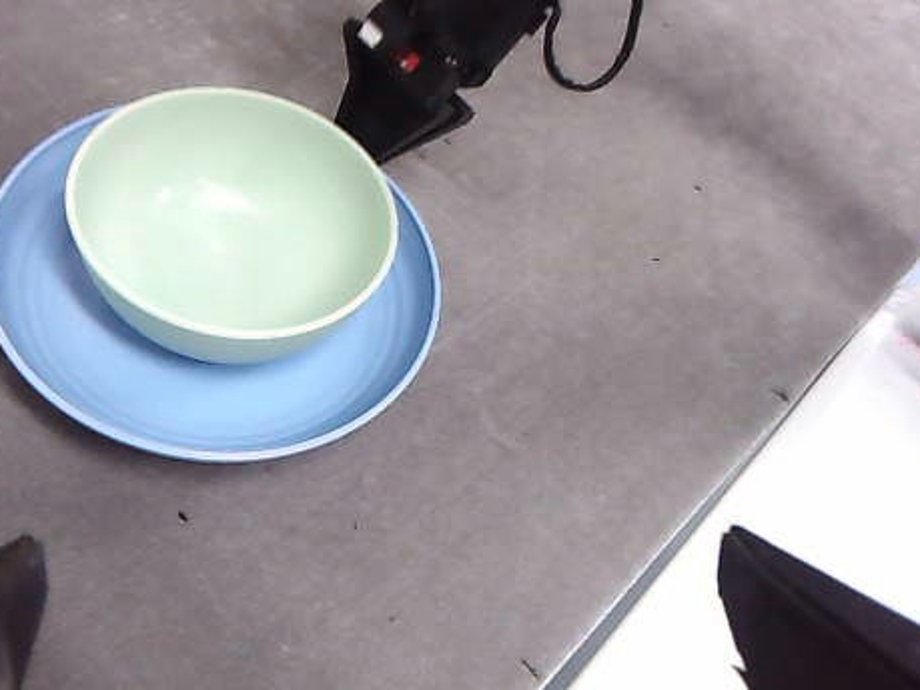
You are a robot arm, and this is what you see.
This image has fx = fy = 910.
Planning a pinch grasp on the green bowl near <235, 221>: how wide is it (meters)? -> 0.145 meters
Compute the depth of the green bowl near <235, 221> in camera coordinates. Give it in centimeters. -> 46.2 centimeters
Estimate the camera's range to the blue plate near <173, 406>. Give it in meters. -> 0.412 meters
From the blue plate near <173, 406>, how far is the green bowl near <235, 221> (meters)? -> 0.105 meters
